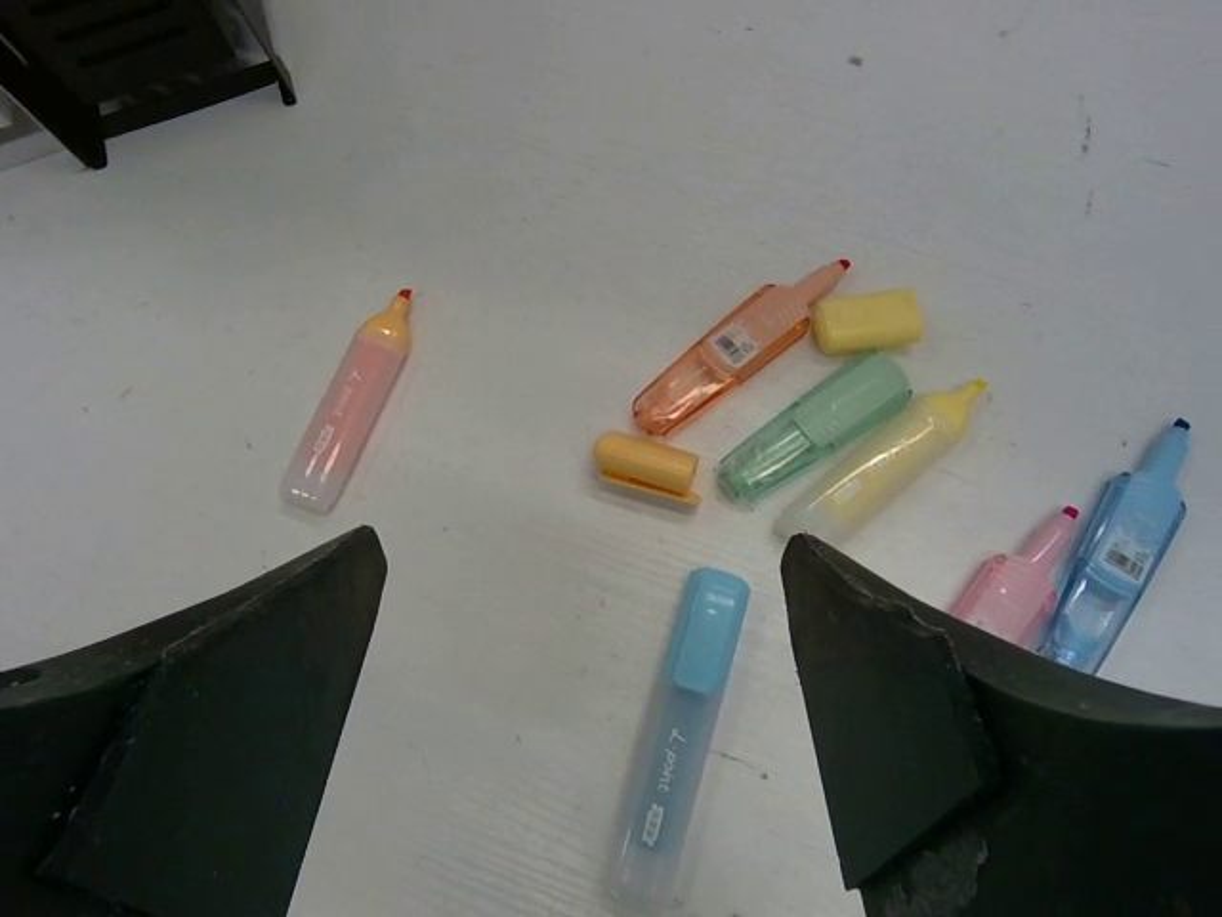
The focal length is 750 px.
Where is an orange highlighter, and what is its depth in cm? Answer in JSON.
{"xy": [770, 323], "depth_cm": 30.9}
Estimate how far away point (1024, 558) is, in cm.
27.7
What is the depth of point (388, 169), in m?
0.36
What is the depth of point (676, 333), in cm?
32.4
